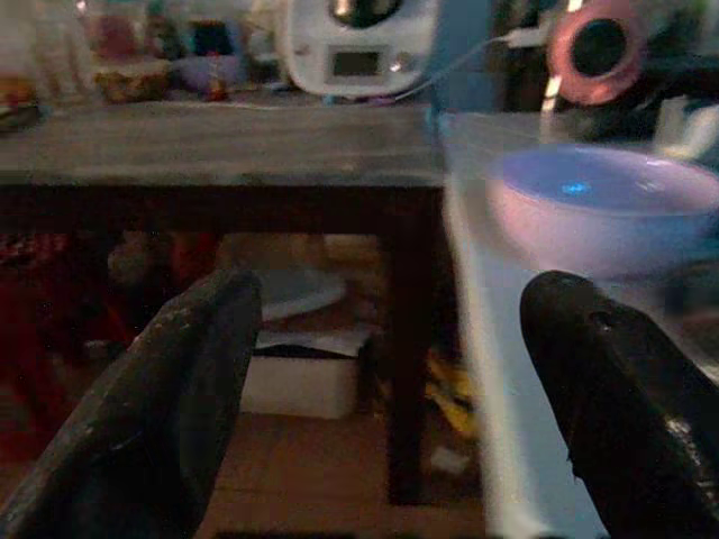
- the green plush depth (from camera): no green plush in view
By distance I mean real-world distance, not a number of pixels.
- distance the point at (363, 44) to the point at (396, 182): 0.415 m
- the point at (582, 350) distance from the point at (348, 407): 0.984 m
